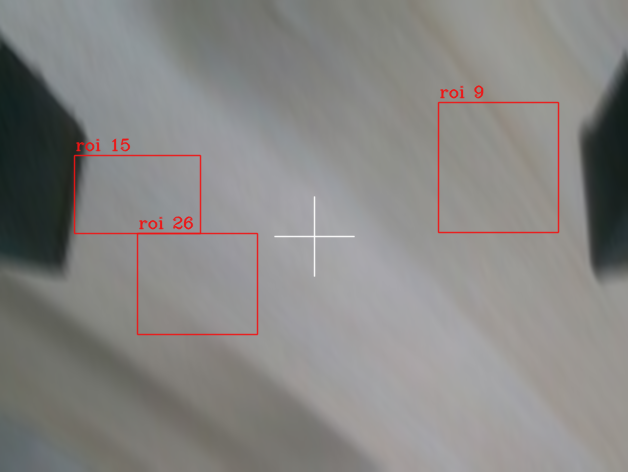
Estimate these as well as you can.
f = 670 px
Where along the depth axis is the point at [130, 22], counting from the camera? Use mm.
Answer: Roughly 142 millimeters.
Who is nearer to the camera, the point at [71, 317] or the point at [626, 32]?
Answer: The point at [626, 32].
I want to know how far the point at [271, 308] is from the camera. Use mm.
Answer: Roughly 168 millimeters.
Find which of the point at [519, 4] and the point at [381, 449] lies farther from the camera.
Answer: The point at [381, 449].
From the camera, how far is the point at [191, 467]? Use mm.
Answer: Roughly 190 millimeters.
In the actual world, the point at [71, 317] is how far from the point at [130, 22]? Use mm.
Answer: Roughly 72 millimeters.
